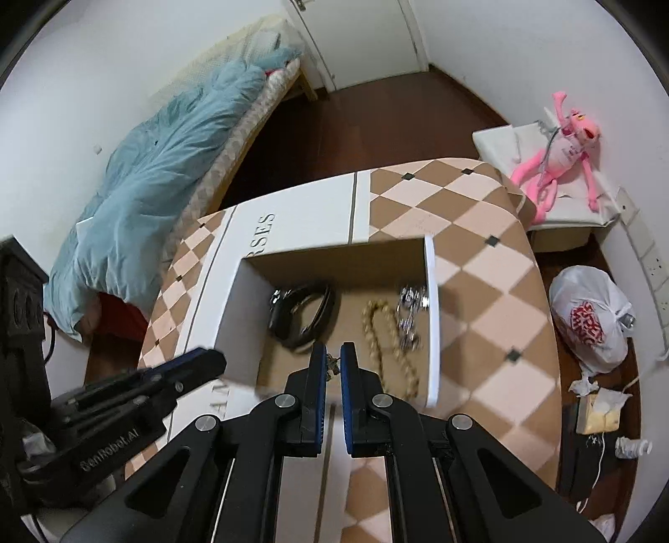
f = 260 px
measured depth of the surface at (414, 338): 21 cm
the black strap at (301, 313) camera distance: 27 cm
the desk at (494, 301) camera depth: 20 cm
lens-to-white-walled cardboard box at (433, 326) distance: 15 cm
the desk at (494, 301) to the black strap at (301, 313) straight line: 19 cm
